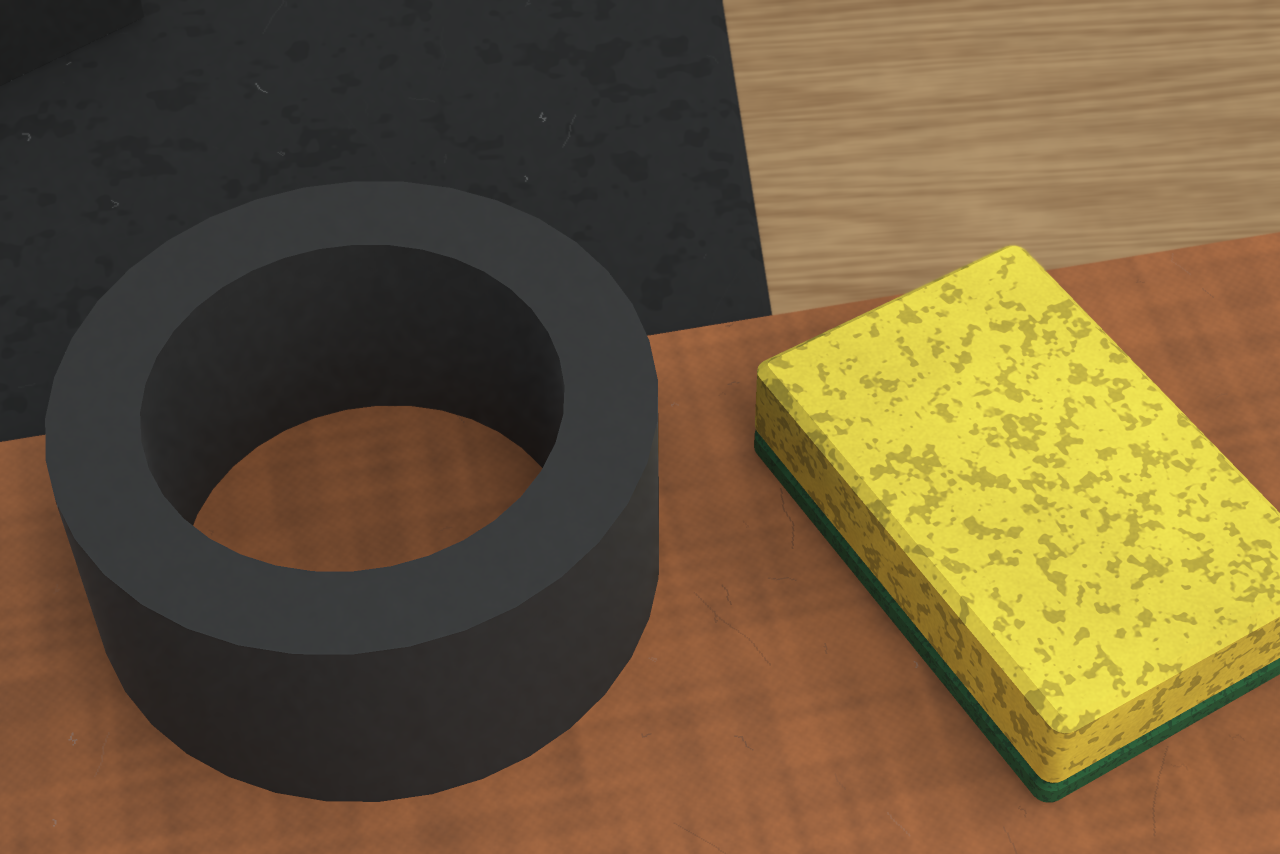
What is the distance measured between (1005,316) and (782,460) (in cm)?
5.2

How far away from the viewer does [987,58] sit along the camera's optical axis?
193.0 cm

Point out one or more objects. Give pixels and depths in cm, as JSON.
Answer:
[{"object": "sponge", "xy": [1030, 516], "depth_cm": 44.0}]

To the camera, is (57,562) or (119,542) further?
(57,562)

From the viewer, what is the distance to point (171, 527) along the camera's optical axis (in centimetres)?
41.4

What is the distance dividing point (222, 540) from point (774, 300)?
4.314 ft

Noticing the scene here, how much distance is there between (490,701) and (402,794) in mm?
29

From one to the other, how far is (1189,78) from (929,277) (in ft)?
1.008

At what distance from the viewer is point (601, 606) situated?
0.426 m

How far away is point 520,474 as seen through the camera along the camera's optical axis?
1.578 feet

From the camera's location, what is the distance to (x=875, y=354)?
46.5 centimetres

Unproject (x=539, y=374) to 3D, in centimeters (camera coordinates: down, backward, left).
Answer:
(-1.0, -45.7, 1.9)

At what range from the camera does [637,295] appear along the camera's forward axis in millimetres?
515

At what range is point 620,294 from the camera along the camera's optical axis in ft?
1.465

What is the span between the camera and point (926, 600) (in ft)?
1.437

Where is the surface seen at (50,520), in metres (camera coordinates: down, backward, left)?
(0.018, -0.475, 0.116)

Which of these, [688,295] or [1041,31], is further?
[1041,31]
